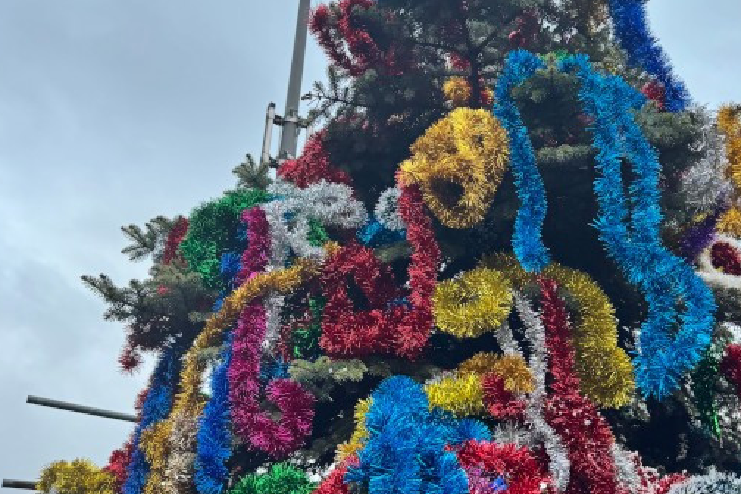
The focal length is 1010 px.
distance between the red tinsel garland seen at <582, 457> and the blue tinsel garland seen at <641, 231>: 1.6 feet
